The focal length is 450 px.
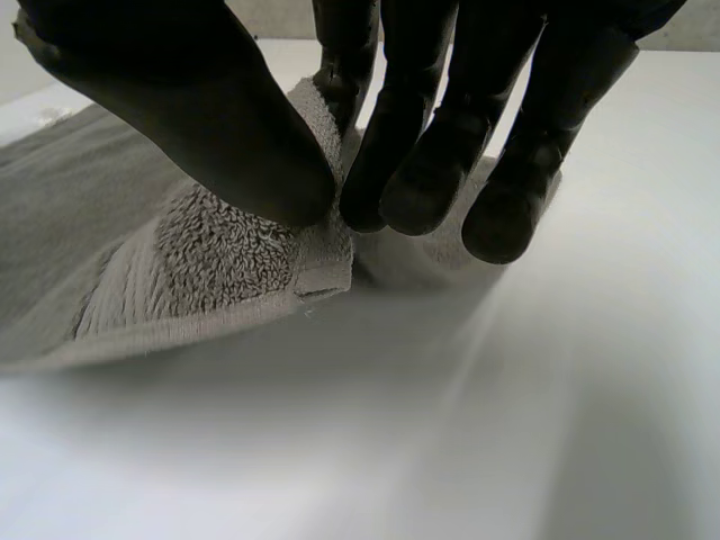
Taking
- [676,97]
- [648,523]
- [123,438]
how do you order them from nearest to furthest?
[648,523], [123,438], [676,97]

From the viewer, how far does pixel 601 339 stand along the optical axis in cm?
23.8

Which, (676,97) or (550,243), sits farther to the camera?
(676,97)

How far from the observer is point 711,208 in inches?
11.91

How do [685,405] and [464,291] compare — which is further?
[464,291]

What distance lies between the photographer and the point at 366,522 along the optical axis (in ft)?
0.620

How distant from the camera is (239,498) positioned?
203 mm

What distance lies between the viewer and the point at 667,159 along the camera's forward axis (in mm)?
358

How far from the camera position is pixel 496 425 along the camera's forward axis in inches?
8.29

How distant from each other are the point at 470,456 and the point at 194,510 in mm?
129

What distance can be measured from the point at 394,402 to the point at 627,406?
11.1 centimetres

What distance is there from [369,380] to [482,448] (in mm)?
66

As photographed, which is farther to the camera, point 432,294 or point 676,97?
point 676,97

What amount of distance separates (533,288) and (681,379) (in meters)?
0.086

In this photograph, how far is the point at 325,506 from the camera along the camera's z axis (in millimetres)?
196

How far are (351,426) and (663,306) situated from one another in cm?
18.6

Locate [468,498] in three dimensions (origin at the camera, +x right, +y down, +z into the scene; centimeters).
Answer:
(4.8, 10.0, 18.9)

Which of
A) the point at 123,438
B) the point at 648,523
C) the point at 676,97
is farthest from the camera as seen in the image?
the point at 676,97

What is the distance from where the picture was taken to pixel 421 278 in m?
0.284

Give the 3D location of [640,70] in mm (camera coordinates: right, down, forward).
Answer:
(334, -230, 515)

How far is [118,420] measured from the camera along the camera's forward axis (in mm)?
241

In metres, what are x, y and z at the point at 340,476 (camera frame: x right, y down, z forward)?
(-0.007, 0.098, 0.205)

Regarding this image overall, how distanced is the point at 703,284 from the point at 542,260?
0.289 ft
